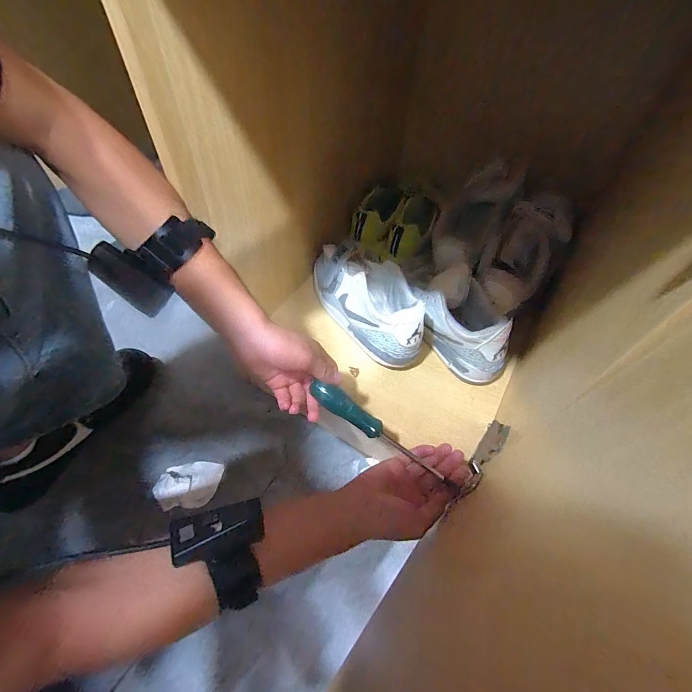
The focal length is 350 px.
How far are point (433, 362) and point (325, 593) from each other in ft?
1.135

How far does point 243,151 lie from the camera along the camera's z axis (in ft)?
1.267

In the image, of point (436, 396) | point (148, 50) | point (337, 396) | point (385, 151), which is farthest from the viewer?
point (385, 151)

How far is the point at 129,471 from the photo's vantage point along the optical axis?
0.539m

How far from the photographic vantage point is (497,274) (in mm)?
492

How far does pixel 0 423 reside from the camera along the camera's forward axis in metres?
0.408

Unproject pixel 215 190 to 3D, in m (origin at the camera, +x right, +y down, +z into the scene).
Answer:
(-0.143, -0.171, 0.382)

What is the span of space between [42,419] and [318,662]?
44.8cm

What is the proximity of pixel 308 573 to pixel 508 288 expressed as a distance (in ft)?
1.532

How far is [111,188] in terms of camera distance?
0.304 m

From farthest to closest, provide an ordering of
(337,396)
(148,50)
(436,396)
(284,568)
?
(436,396) > (337,396) > (284,568) > (148,50)

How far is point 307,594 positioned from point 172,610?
22.1 cm

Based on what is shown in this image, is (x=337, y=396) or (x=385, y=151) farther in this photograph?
(x=385, y=151)

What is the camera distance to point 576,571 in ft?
1.545

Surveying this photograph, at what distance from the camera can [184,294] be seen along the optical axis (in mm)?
348

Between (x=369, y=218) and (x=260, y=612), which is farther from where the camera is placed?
(x=369, y=218)

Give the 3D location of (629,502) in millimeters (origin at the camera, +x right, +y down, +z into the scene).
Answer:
(366, 202, 450)

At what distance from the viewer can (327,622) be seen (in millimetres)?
423

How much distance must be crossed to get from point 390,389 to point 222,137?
0.374 metres

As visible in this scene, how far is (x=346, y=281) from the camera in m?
0.537

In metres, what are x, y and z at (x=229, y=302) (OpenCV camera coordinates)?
(-0.119, -0.044, 0.357)

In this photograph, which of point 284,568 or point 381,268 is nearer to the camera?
point 284,568

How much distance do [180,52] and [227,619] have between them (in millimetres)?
583
